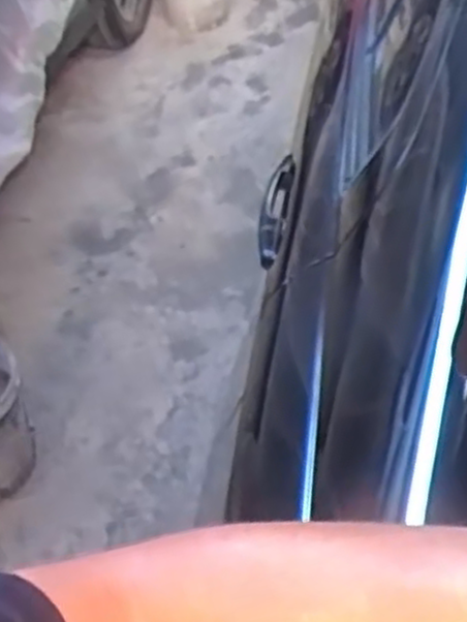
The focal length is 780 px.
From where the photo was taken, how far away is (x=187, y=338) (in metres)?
1.97

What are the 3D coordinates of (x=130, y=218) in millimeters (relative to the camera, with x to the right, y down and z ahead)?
(-288, -257, 2197)

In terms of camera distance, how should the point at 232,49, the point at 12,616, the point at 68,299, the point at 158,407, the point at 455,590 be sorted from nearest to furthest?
the point at 455,590
the point at 12,616
the point at 158,407
the point at 68,299
the point at 232,49

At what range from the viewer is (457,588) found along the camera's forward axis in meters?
0.27

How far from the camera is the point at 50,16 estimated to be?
1963 mm

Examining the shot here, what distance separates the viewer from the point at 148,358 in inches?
76.84

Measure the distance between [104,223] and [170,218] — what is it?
18.8 cm

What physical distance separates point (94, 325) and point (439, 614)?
1.73 metres

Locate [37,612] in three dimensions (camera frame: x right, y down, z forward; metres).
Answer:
(-0.080, 0.123, 0.311)

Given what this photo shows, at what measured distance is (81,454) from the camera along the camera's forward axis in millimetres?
1734

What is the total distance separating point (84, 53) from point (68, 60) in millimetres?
68

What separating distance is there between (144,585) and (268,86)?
8.193 feet

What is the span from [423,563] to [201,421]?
4.987 ft

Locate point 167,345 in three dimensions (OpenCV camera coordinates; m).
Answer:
(-0.165, 0.087, 1.963)

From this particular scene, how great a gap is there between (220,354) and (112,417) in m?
0.31

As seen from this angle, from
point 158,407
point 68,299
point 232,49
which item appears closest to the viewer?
point 158,407

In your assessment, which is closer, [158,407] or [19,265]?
[158,407]

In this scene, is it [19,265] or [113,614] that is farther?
[19,265]

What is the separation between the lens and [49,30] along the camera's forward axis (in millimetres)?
1906

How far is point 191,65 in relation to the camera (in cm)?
266.1

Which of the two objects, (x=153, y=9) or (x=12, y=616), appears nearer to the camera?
(x=12, y=616)

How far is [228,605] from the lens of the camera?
0.32m

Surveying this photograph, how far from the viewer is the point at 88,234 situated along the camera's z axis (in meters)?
2.18
